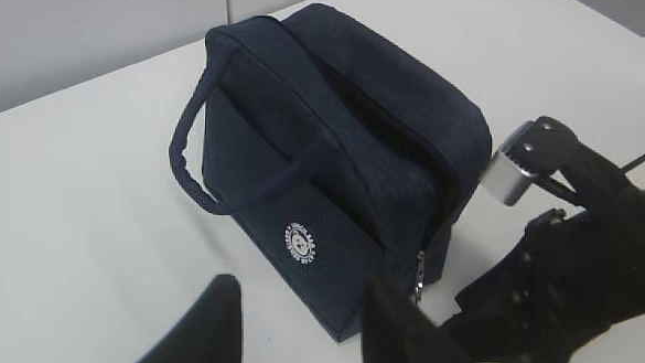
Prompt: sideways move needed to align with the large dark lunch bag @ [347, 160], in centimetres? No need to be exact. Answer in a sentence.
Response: In the left-right direction, the large dark lunch bag @ [347, 160] is displaced from the claw by 3 cm right.

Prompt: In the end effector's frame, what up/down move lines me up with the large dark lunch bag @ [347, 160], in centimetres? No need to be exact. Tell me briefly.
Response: Go 4 cm down.

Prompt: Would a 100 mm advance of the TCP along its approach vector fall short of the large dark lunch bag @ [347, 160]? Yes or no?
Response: Yes

